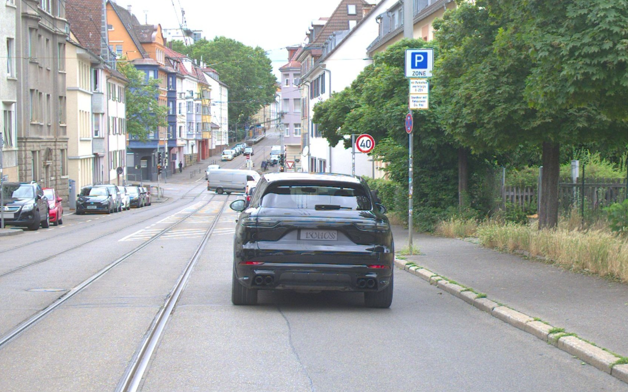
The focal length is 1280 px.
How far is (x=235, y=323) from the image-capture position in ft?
45.4

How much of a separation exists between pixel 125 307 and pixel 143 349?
405 centimetres

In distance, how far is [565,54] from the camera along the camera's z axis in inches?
619

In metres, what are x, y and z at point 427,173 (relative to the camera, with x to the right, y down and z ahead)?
(3.16, -0.63, 35.55)

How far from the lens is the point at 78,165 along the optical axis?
79863 millimetres

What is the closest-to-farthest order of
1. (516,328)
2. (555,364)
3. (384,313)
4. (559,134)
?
(555,364)
(516,328)
(384,313)
(559,134)

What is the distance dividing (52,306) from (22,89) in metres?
43.9

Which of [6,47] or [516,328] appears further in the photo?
[6,47]

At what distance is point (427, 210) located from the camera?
119 ft

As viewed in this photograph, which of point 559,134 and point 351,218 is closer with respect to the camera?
point 351,218

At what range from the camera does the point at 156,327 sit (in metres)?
13.5

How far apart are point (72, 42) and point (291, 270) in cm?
6625

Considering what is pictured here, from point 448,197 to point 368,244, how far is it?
66.2 feet

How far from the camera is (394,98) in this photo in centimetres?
3407

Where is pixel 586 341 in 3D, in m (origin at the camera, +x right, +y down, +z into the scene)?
(2.60, 1.37, 12.15)

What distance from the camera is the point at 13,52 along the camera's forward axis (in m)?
57.6

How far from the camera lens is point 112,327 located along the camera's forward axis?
13482 millimetres

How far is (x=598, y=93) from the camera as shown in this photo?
1564cm

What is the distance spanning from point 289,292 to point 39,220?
28626 mm

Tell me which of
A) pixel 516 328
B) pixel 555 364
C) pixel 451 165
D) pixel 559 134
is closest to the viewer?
pixel 555 364

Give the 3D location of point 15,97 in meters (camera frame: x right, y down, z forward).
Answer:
(-13.51, -4.44, 57.89)

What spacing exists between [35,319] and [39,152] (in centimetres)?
5357

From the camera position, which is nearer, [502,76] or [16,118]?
[502,76]
